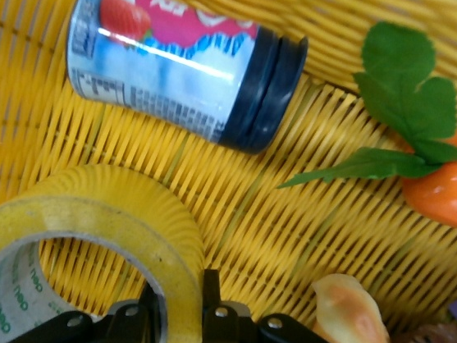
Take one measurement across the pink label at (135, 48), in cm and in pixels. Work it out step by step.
Real size: about 5.8 cm
Edges: (70, 25), (240, 85)
Apparent size = sqrt((240 - 70)^2 + (85 - 25)^2) = 180 px
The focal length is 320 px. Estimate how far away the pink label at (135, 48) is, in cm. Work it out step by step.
Depth = focal length * real size / apparent size = 320 * 5.8 / 180 = 10.3 cm
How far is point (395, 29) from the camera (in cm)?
10.1
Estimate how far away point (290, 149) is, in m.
0.158
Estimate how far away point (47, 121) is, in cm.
16.6
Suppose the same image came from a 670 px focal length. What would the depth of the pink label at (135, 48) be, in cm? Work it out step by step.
Depth = focal length * real size / apparent size = 670 * 5.8 / 180 = 21.6 cm
